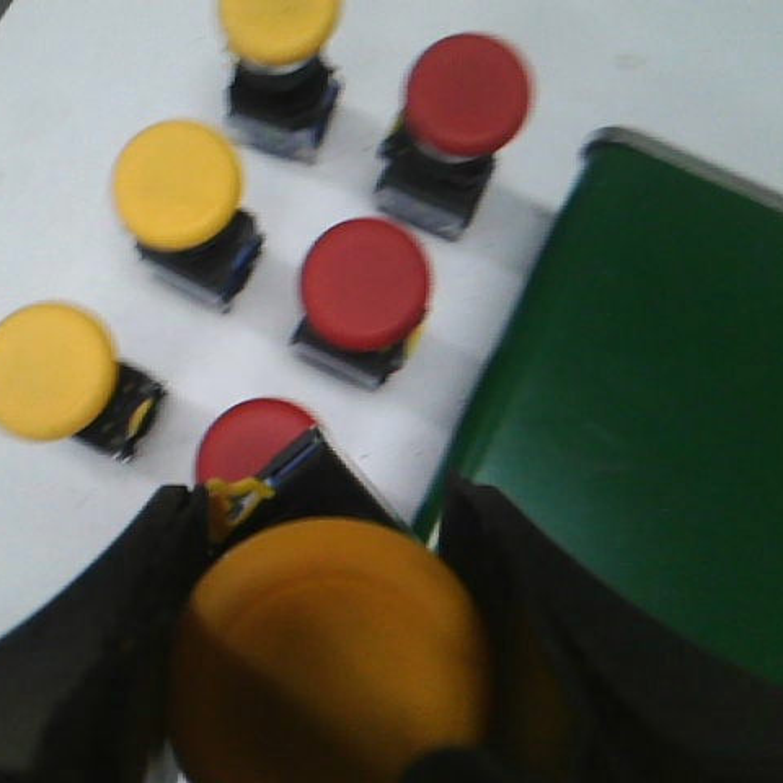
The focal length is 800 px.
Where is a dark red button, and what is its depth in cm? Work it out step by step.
Pixel: (467, 106)
Endpoints: (406, 94), (529, 94)
Apparent span = 529 − 406 = 123 px
Physical span ≈ 3.6 cm
Depth = focal length × physical span / apparent span = 800 × 3.6 / 123 = 23.4 cm
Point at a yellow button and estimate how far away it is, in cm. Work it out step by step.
Pixel: (49, 358)
Endpoints: (48, 302), (48, 439)
Apparent span = 439 − 302 = 137 px
Physical span ≈ 3.8 cm
Depth = focal length × physical span / apparent span = 800 × 3.8 / 137 = 22.2 cm
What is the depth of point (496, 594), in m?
0.102
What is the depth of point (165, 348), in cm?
29.9
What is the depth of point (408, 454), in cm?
29.1
